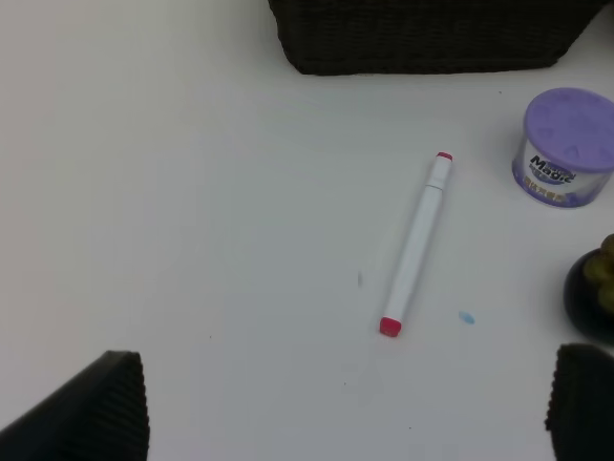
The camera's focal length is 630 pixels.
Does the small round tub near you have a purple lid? Yes, the small round tub has a purple lid.
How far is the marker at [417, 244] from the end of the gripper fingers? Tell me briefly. Measured from the fingertips, the marker at [417, 244] is 428 mm away.
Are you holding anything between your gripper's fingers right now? No, there is nothing held between my gripper's fingers.
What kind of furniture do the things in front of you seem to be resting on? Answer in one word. Table
